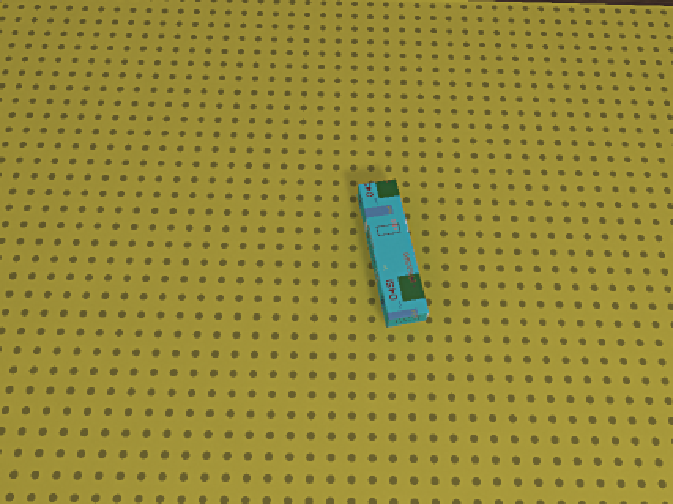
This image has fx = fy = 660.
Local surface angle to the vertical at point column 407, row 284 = 90°
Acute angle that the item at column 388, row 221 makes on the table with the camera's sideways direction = 79°
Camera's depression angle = 68°
